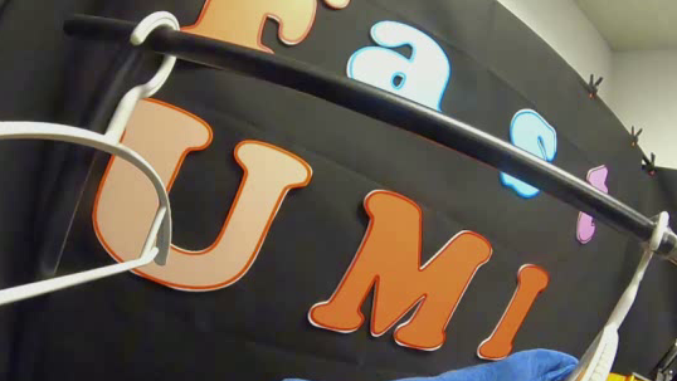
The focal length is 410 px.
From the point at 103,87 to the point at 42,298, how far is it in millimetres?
145

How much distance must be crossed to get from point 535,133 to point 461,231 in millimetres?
361

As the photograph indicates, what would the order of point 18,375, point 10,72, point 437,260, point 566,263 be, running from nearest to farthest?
point 18,375
point 10,72
point 437,260
point 566,263

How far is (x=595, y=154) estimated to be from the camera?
1.031 m

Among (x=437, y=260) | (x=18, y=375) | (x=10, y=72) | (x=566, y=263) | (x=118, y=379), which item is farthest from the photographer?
(x=566, y=263)

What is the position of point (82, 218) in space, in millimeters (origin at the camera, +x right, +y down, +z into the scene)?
(-386, 41, 519)

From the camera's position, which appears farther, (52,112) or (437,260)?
(437,260)

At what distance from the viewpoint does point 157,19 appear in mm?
193

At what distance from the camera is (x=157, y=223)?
0.327m

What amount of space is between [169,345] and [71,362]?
0.638 feet

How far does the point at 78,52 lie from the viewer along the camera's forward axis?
1.677 feet

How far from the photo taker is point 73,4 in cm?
49.5

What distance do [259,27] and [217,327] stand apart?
1.884 feet

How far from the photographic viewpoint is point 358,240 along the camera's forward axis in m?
0.688

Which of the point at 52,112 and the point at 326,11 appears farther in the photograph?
the point at 326,11

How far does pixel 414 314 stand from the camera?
748mm

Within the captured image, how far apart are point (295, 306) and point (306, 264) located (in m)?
0.085

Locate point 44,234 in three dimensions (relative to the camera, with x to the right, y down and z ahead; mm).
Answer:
(-161, 25, 177)

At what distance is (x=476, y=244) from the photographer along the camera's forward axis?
801mm

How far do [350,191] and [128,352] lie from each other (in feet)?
1.639

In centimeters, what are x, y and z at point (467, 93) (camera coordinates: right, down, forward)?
(27.7, -23.3, 80.0)

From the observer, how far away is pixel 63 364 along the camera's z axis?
524 millimetres

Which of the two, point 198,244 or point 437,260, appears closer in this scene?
point 198,244
